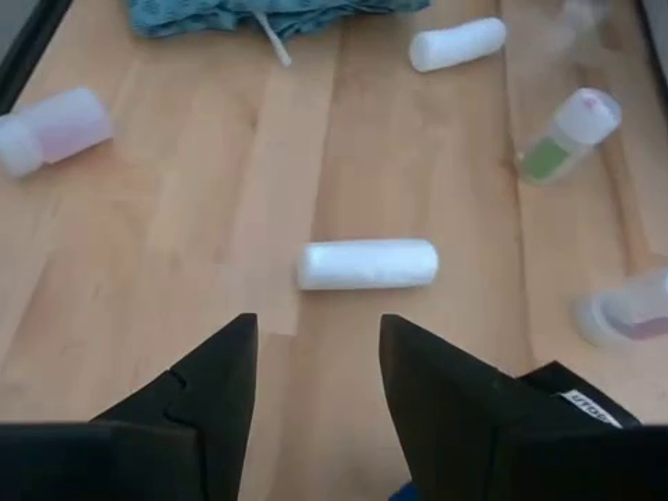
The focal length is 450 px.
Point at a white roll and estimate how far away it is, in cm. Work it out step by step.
Position in the image: (351, 263)
Opposite edges: (298, 264), (437, 264)
Size in pixels = 437 - 298 = 139 px
True size ≈ 7.9 cm
Distance from the camera = focal length × true size / size in pixels = 450 × 7.9 / 139 = 25.6 cm
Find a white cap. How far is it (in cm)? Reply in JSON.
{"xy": [11, 139], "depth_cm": 23.8}
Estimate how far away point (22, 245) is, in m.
0.24
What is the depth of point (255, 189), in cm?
27.8
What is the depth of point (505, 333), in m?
0.26
